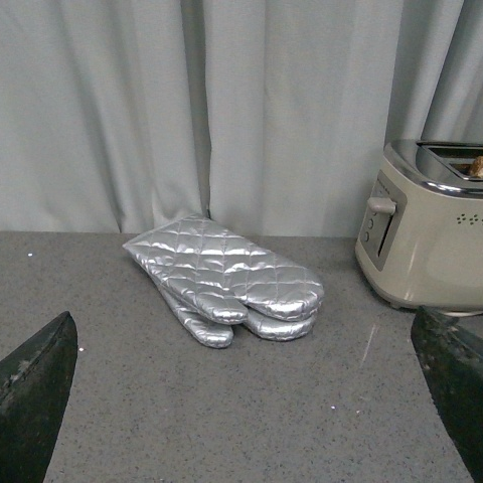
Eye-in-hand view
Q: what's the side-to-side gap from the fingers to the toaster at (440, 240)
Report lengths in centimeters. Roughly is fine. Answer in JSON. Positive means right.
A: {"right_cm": 27}
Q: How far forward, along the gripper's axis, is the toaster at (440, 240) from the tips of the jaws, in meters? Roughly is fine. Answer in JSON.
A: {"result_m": 0.32}
